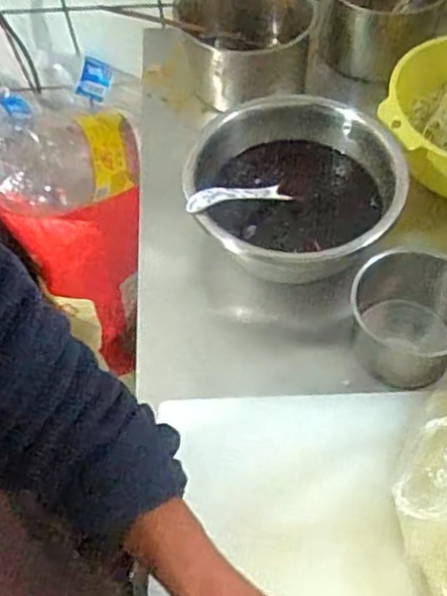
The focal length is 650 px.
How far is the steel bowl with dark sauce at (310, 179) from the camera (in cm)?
81.0
